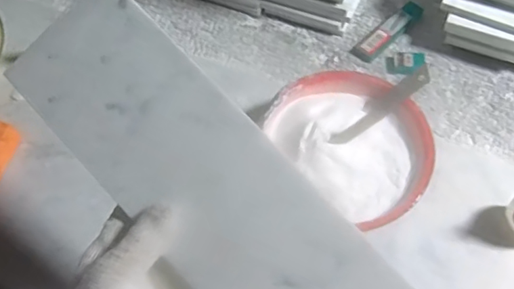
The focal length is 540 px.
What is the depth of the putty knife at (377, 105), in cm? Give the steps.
Edges: (332, 143), (428, 71)
True span across the line of sight ≈ 11.6 cm
Span in pixels = √((428 − 332)² + (143 − 71)²) = 120 px
Depth = focal length × true span ÷ span in pixels = 540 × 11.6 ÷ 120 = 52.2 cm
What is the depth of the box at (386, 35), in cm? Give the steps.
Edges: (358, 58), (418, 5)
True span across the line of sight ≈ 9.4 cm
Span in pixels = √((418 − 358)² + (58 − 5)²) = 80 px
Depth = focal length × true span ÷ span in pixels = 540 × 9.4 ÷ 80 = 63.5 cm
